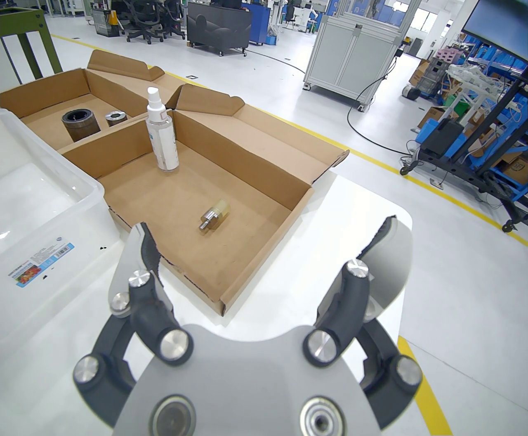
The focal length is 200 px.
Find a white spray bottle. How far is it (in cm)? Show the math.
Location: (160, 127)
Opposite edges: (152, 87), (169, 171)
Span in the image = √((169 − 152)² + (171 − 87)²) = 86 px
Real span ≈ 14.3 cm
Distance from the camera = focal length × real span / span in the image = 200 × 14.3 / 86 = 33.3 cm
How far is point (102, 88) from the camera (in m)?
0.479
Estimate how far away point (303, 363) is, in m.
0.054
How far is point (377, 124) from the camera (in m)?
2.333
